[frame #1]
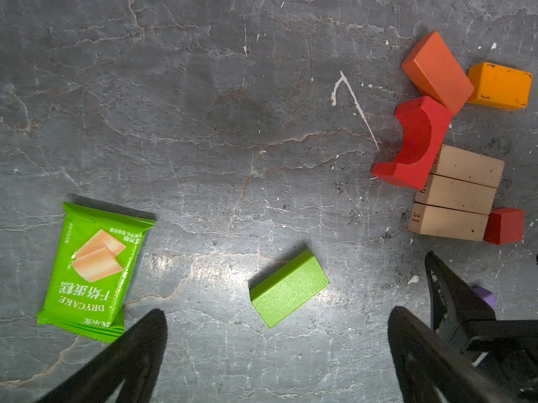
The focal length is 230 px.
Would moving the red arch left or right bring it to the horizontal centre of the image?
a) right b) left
b)
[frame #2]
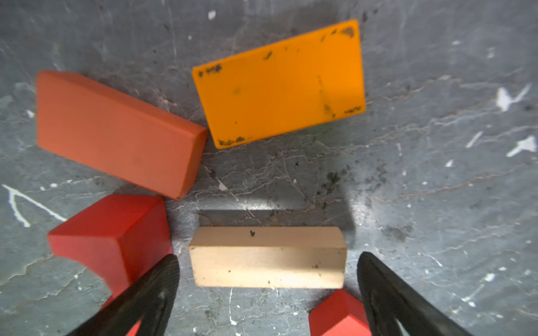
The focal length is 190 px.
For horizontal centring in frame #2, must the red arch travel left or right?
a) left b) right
b)
